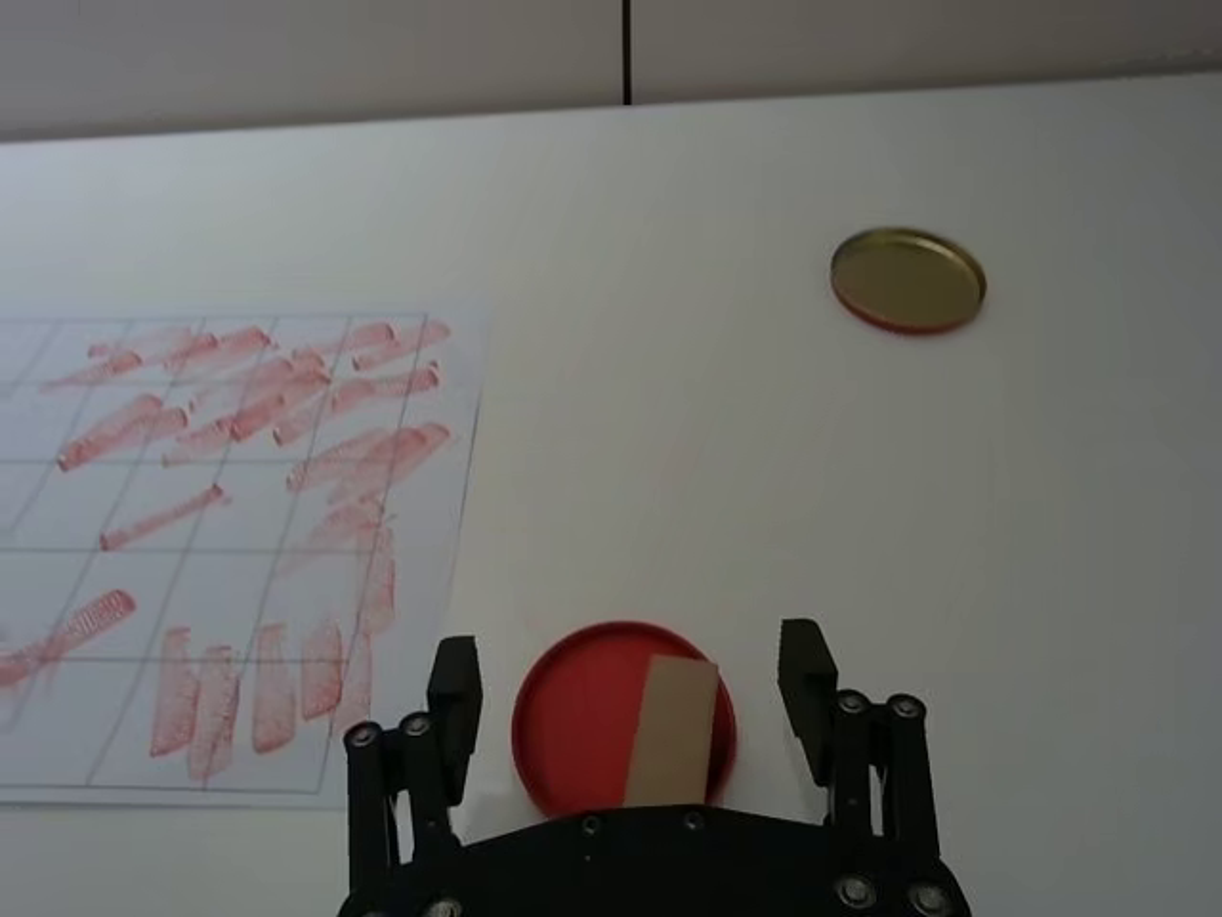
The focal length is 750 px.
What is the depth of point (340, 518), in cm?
26.9
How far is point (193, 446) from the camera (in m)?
0.288
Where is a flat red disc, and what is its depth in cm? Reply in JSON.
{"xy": [575, 717], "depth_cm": 22.3}
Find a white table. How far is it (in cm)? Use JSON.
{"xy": [631, 230], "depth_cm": 36.0}
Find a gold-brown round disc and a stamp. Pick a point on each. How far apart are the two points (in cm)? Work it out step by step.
Gold-brown round disc: at (907, 281), depth ≈ 33.4 cm
Stamp: at (673, 730), depth ≈ 18.3 cm
Difference across the image ≈ 18.7 cm
Depth difference = 33.4 - 18.3 = 15.1 cm
Straight-line distance = sqrt(difference across the image^2 + depth difference^2) = sqrt(18.7^2 + 15.1^2) = 24.0 cm
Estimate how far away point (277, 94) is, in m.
0.419
